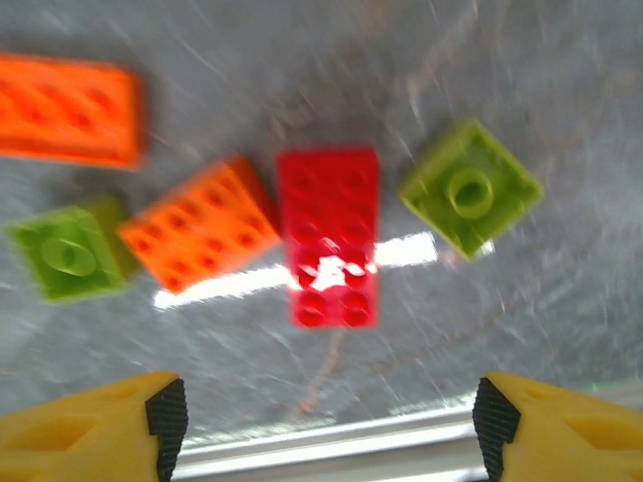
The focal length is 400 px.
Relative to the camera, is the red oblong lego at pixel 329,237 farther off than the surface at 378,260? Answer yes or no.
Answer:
No.
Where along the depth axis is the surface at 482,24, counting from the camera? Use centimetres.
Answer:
The depth is 12.6 centimetres.
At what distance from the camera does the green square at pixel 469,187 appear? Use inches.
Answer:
It's roughly 5.0 inches from the lens.
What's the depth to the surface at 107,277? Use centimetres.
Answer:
Depth: 14.4 centimetres.
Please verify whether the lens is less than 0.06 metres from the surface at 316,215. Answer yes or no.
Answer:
No.
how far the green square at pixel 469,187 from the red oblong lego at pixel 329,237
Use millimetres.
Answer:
~47 millimetres
